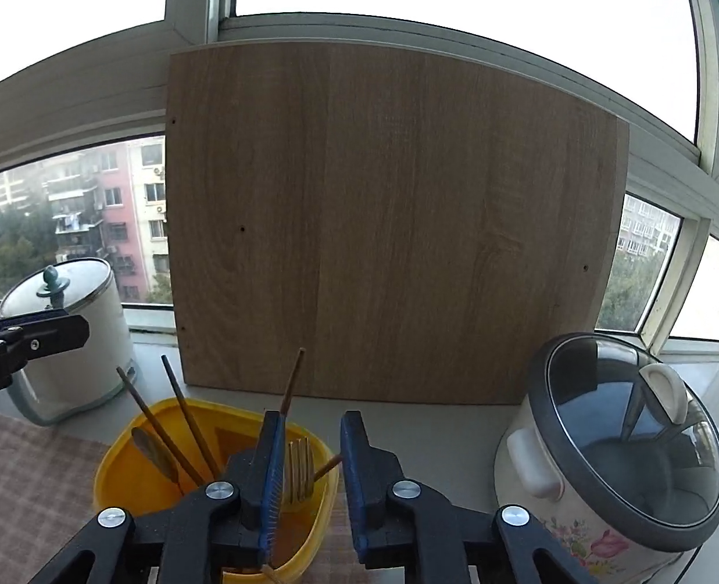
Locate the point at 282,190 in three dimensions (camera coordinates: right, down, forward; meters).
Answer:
(-0.076, -0.105, 0.349)

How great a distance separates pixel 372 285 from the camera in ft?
1.275

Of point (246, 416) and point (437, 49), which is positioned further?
point (437, 49)

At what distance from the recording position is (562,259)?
0.388 meters

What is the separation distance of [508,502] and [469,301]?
0.223m

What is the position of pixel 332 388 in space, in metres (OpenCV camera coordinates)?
(-0.032, 0.119, 0.432)

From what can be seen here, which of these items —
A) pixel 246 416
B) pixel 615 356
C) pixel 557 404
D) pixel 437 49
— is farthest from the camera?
pixel 437 49

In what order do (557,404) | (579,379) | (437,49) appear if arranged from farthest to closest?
(437,49) > (579,379) > (557,404)

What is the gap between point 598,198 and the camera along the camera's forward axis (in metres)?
0.363

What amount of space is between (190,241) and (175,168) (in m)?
0.085

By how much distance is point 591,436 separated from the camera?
22.5cm

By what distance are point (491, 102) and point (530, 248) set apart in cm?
16.9

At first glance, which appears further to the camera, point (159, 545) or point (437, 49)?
point (437, 49)

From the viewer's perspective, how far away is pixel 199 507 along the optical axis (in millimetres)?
62

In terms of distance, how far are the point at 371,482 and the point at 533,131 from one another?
394 mm

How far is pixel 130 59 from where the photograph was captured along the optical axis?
294 millimetres

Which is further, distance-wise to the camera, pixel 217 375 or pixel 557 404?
pixel 217 375

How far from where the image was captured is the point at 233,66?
299 mm

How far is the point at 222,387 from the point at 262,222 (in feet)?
0.723

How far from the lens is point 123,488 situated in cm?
17.1

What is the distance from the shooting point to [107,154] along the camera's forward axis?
1.329 ft

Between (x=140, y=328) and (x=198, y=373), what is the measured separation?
174 mm

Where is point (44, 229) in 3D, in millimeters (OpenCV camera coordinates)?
(-548, -133, 445)
